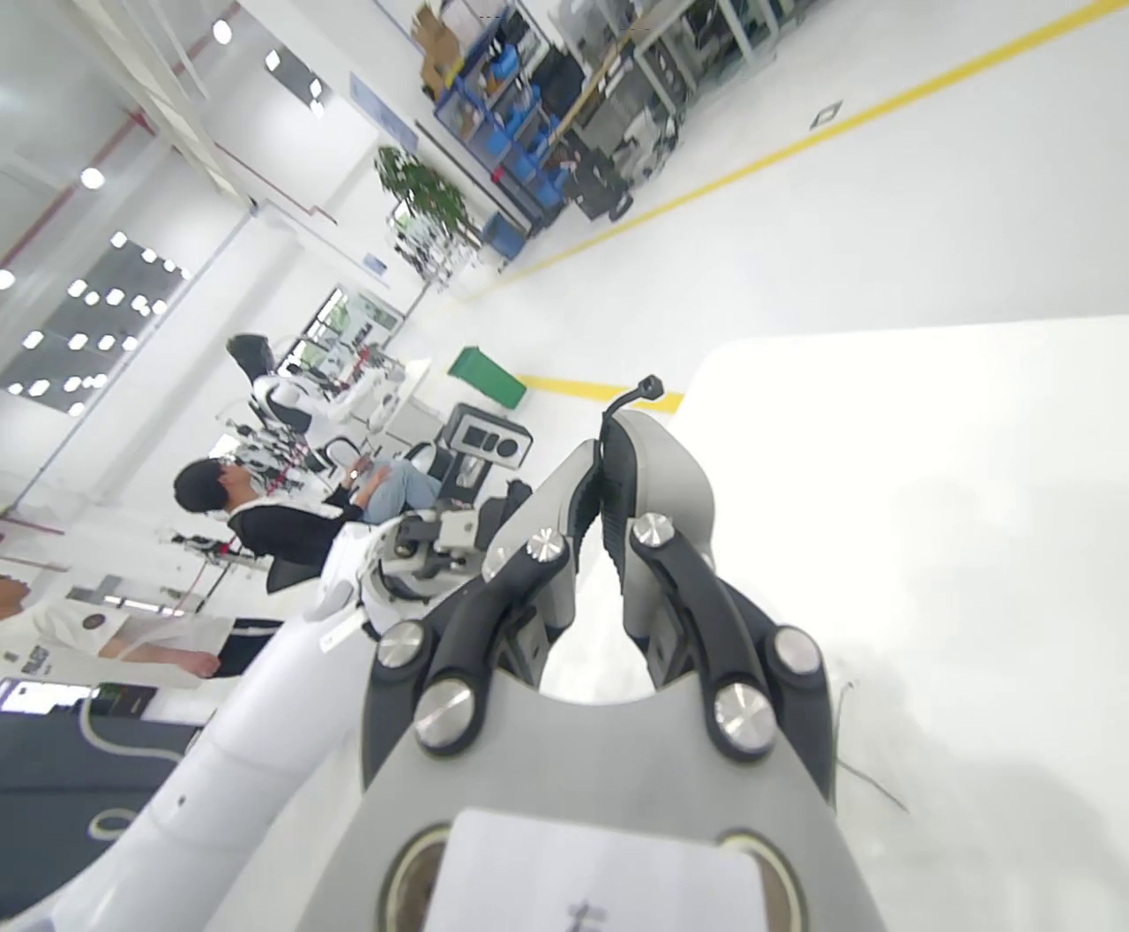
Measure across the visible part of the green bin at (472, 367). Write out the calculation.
True span ≈ 48.6 cm
Opposite edges: (457, 357), (522, 395)
Span in pixels = sqrt((522 - 457)^2 + (395 - 357)^2) = 75 px
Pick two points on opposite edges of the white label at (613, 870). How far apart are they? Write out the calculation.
True span ≈ 3.6 cm
Opposite edges: (440, 870), (758, 870)
Span in pixels = 758 - 440 = 318 px
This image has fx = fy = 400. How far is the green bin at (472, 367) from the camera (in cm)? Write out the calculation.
Distance from the camera = focal length * true span / span in pixels = 400 * 48.6 / 75 = 259.2 cm
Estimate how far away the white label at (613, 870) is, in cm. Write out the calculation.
Distance from the camera = focal length * true span / span in pixels = 400 * 3.6 / 318 = 4.5 cm
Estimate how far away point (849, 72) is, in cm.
198.1
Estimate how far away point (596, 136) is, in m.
3.449
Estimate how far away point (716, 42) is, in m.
3.122
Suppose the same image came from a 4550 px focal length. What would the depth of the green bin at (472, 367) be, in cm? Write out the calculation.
Distance from the camera = focal length * true span / span in pixels = 4550 * 48.6 / 75 = 2948.4 cm
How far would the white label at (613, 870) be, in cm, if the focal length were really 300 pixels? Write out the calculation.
Distance from the camera = focal length * true span / span in pixels = 300 * 3.6 / 318 = 3.4 cm
